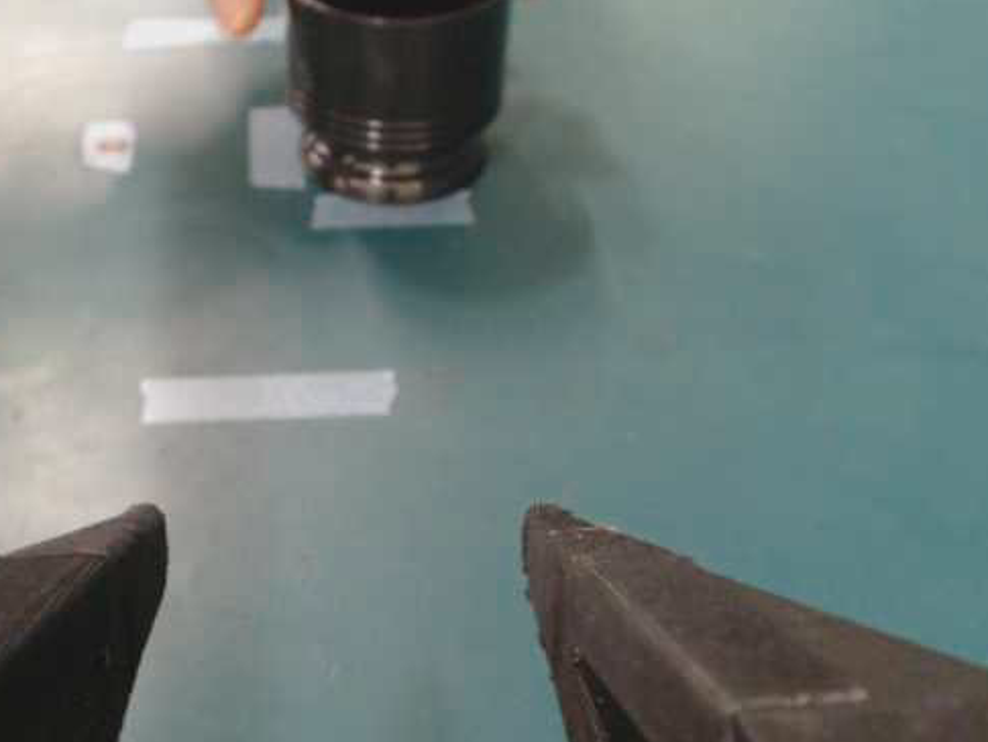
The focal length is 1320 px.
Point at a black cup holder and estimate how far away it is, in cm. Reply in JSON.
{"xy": [396, 84], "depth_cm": 40.8}
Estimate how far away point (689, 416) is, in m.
0.365
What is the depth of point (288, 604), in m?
0.322
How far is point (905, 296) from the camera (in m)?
0.402
